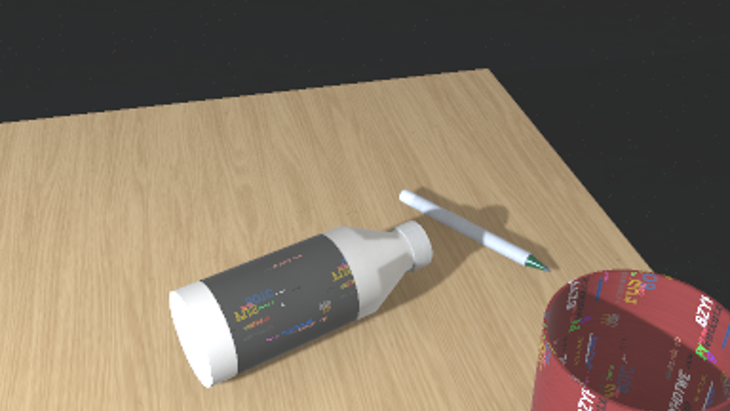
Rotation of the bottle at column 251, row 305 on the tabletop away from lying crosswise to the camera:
32 deg
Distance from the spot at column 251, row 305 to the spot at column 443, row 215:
18.3 centimetres
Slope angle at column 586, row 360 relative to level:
89 deg
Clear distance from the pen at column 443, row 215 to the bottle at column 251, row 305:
5.2 centimetres
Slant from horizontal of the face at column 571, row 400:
90 deg
